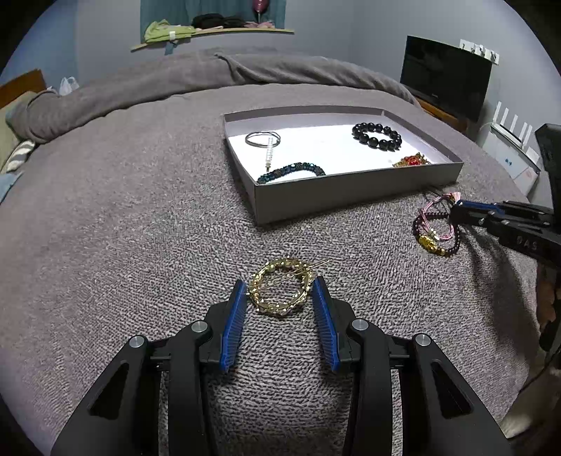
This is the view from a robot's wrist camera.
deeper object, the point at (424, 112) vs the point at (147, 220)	the point at (424, 112)
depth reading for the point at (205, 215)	0.17 meters
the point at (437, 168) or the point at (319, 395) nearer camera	the point at (319, 395)
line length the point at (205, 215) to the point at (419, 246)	0.18 meters
